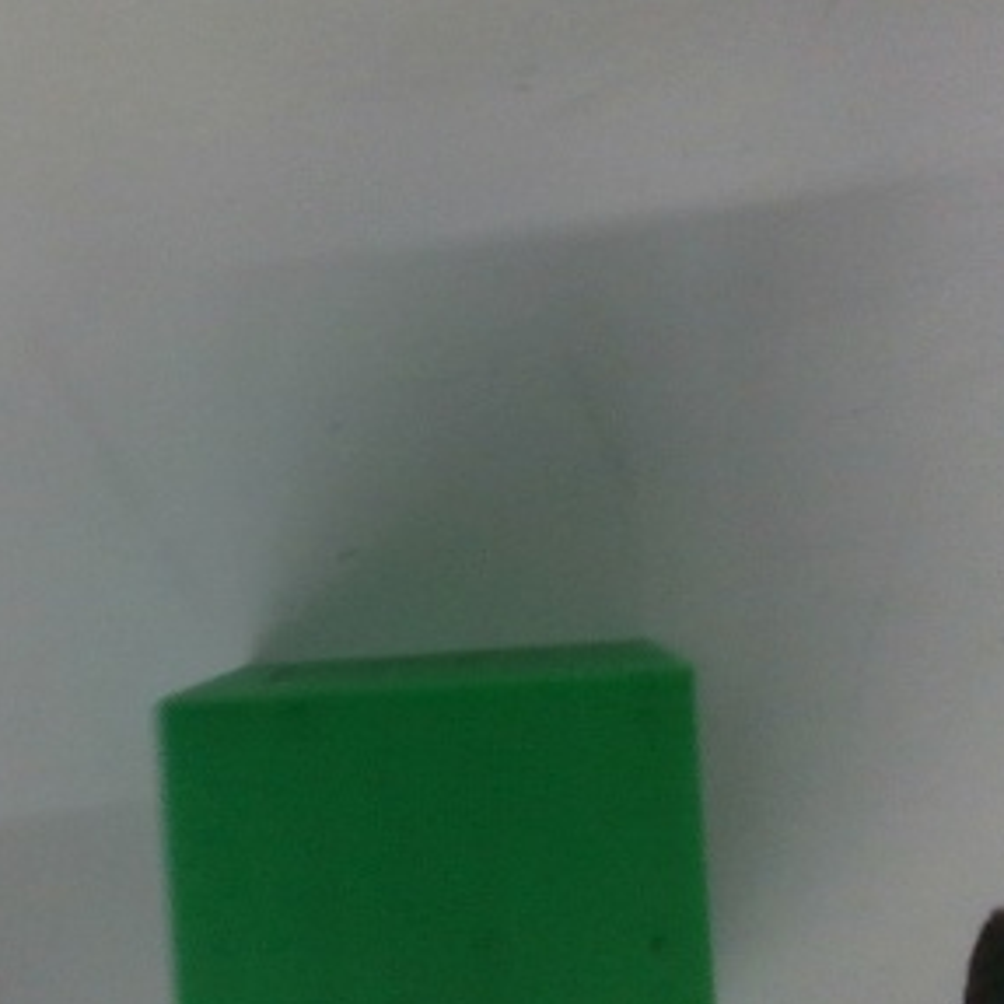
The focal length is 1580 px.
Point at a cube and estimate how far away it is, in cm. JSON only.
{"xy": [439, 932], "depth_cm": 14.3}
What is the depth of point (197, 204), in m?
0.190
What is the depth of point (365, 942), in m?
0.144
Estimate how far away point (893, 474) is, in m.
0.188
